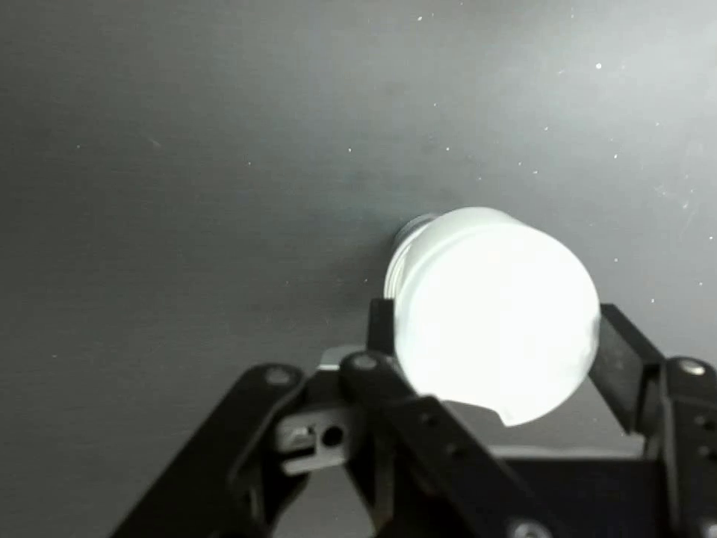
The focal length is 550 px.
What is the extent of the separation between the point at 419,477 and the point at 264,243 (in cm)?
30.8

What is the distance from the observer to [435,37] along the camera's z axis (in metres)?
0.357

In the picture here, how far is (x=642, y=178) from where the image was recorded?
0.359 meters

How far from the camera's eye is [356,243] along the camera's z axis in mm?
377

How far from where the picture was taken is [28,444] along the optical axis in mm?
409

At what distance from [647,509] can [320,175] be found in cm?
31.6

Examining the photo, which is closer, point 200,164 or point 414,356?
point 414,356

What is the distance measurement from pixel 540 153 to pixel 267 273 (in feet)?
0.666

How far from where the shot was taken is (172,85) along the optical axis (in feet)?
1.219

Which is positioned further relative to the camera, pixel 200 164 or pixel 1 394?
pixel 1 394

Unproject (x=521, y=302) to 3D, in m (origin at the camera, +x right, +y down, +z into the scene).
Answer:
(0.047, 0.010, 0.154)

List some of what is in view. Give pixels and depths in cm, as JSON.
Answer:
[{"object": "bright lid", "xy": [504, 313], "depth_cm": 15.4}]

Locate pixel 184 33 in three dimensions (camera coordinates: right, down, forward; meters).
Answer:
(-0.113, -0.153, 0.367)

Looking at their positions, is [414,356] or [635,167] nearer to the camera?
[414,356]

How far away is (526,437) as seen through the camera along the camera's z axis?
1.262 ft

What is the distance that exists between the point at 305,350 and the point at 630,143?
26.3 cm

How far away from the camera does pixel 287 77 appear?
14.41 inches

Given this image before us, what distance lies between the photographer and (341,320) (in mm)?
384
